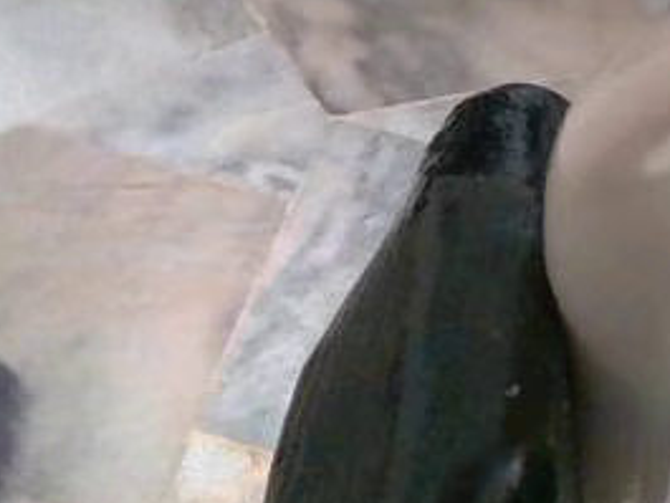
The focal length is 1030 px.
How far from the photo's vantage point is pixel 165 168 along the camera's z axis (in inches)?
37.34

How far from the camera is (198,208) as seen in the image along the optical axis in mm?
927

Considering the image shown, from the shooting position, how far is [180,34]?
3.371 feet

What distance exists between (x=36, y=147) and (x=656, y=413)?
3.112 feet

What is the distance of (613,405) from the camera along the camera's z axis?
0.067m

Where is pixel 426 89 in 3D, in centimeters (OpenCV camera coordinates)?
(8.8, -15.5, 98.1)

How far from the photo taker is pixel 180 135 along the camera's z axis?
0.966m

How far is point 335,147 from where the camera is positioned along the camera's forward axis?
3.122 ft

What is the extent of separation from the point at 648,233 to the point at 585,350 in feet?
0.035

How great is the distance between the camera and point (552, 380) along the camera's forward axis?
2.37 inches

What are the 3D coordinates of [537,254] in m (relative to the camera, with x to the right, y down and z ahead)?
(0.013, 0.000, 0.065)

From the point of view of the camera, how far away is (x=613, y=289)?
6.0 cm

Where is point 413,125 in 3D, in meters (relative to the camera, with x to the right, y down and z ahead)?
(0.075, -0.118, 0.960)

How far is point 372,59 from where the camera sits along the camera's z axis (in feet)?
3.293

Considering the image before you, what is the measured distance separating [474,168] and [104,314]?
0.835m

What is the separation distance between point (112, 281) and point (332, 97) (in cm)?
25.9

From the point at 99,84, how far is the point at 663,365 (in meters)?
0.979
